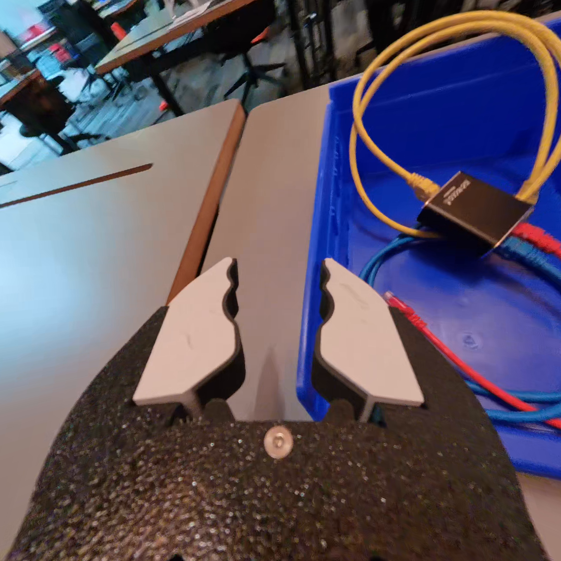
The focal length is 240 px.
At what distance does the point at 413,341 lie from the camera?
77 millimetres

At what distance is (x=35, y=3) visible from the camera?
3.561m

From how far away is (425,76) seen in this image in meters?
0.214

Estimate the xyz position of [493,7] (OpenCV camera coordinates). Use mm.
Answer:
(1511, -1938, 1668)

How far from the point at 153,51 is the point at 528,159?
1.941 m

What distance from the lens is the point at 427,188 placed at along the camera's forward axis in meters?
0.199

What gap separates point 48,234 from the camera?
0.443 m

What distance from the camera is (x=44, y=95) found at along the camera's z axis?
2184 mm

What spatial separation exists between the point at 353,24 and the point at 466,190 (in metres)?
3.251

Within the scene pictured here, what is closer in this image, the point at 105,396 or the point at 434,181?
the point at 105,396

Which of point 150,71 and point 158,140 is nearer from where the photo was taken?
point 158,140

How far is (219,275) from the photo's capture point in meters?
0.109

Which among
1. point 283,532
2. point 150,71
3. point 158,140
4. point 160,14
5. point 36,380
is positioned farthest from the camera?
point 160,14

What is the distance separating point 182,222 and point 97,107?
5102 millimetres

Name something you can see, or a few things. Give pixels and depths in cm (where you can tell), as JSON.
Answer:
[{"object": "red cord", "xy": [540, 240]}, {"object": "table", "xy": [121, 242], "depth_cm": 35.4}, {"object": "blue bin", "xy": [316, 273]}, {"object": "loose red plug", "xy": [403, 309]}]

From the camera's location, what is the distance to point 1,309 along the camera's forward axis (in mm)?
368

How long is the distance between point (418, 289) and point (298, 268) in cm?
11.9

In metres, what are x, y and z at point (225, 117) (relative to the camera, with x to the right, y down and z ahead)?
(-0.104, -0.310, 0.448)
